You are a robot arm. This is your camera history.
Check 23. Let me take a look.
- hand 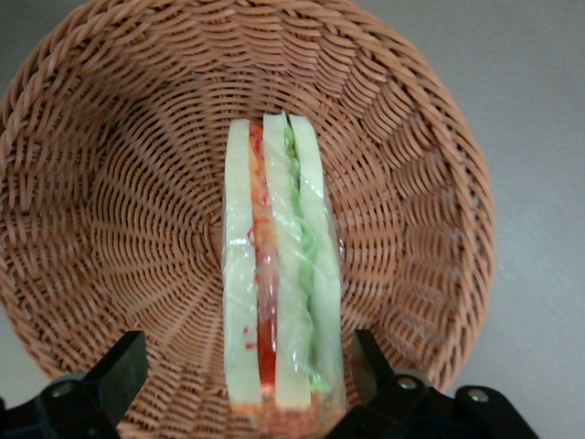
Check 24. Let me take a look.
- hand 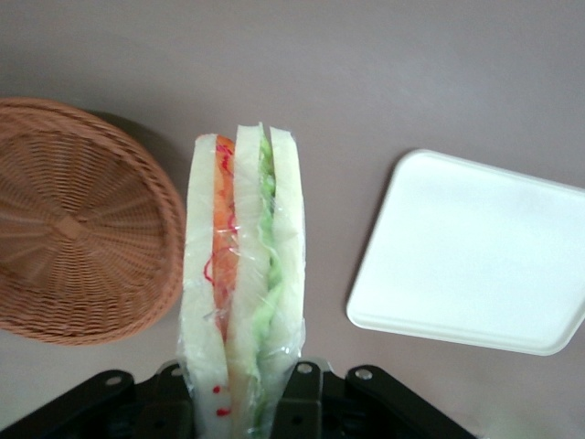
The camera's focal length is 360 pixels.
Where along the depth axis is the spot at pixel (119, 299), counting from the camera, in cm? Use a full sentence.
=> Looking through the camera, the spot at pixel (119, 299) is about 46.8 cm away.
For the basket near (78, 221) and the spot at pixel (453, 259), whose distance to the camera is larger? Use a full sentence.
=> As for the basket near (78, 221) and the spot at pixel (453, 259), the farther away is the spot at pixel (453, 259).
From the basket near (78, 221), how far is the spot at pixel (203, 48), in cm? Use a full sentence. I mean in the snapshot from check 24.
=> The distance of the basket near (78, 221) from the spot at pixel (203, 48) is about 25.2 cm.
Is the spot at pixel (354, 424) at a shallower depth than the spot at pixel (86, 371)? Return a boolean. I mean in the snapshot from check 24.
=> True
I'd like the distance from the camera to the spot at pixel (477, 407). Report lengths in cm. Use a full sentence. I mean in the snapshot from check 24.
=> The spot at pixel (477, 407) appears at a camera distance of 61.5 cm.
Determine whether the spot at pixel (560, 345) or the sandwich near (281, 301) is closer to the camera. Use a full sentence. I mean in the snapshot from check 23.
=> Of the sandwich near (281, 301) and the spot at pixel (560, 345), the one nearer the lens is the sandwich near (281, 301).
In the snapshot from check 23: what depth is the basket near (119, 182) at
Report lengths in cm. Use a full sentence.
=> The estimated depth of the basket near (119, 182) from the camera is 23.6 cm.
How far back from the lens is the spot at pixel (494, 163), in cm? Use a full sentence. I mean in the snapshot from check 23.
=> Seen from the camera, the spot at pixel (494, 163) lies at a depth of 22.3 cm.
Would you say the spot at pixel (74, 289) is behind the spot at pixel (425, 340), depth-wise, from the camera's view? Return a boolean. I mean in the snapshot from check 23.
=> True
